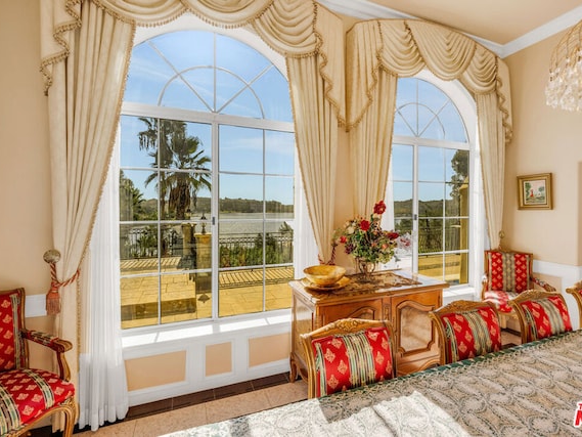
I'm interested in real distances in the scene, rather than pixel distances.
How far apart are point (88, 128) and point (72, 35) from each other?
64cm

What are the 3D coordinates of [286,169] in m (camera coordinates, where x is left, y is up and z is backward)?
(0.04, 0.49, -3.02)

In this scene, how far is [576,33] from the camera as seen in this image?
122 inches

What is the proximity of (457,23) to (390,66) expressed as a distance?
44.0 inches

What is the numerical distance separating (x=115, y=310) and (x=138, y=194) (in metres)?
0.94

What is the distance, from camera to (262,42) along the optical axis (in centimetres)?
283

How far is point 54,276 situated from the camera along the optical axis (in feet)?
6.98

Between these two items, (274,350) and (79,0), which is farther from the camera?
(274,350)

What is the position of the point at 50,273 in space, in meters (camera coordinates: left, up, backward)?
(1.73, -0.40, -2.20)

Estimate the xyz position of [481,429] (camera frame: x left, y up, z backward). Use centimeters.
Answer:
(-65, -72, -102)

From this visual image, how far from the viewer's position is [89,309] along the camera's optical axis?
2.23 metres

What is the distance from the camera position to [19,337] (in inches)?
78.7

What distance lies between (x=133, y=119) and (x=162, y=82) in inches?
16.4

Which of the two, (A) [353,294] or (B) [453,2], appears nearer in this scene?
(A) [353,294]

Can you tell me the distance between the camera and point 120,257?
2.51m

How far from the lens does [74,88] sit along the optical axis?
215 cm

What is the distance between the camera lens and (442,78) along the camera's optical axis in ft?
10.8

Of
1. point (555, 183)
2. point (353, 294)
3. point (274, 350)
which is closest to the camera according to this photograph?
point (353, 294)

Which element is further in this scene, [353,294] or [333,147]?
[333,147]

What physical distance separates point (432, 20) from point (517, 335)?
3.86m

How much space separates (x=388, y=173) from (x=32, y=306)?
3186mm

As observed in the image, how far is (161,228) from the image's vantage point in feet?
8.68

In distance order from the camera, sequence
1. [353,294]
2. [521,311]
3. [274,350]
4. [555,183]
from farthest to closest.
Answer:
[555,183] > [274,350] > [353,294] > [521,311]
